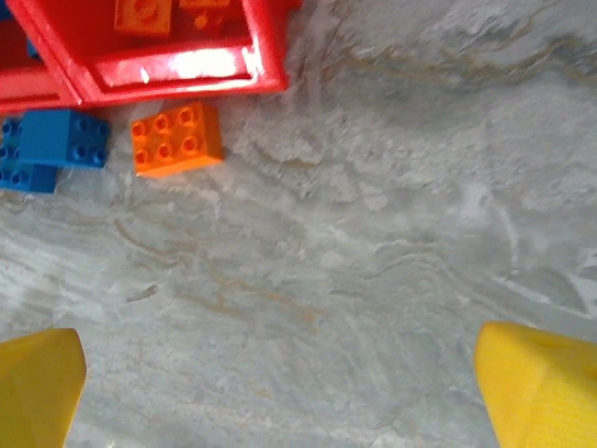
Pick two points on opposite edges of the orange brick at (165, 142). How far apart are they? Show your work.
Real span ≈ 5.1 cm
Opposite edges: (133, 150), (219, 129)
Span in the image = √((219 - 133)² + (150 - 129)²) = 89 px
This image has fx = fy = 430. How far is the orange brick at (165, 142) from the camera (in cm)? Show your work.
Depth = focal length × real span / span in the image = 430 × 5.1 / 89 = 24.6 cm
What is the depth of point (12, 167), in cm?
27.9
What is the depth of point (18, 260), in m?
0.297
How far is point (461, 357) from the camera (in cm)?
19.4
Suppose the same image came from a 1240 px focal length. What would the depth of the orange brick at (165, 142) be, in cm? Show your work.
Depth = focal length × real span / span in the image = 1240 × 5.1 / 89 = 71.1 cm
